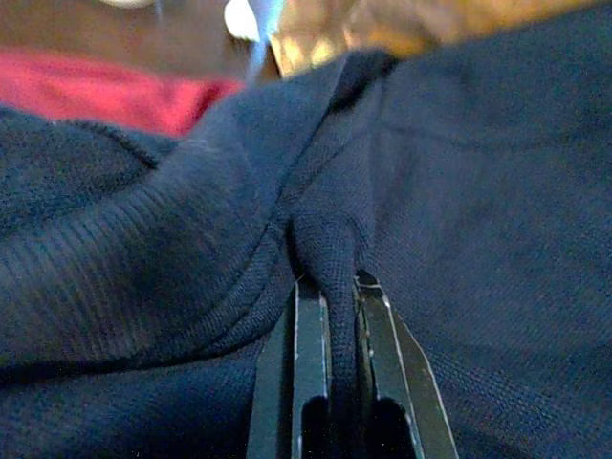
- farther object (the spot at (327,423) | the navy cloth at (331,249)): navy cloth at (331,249)
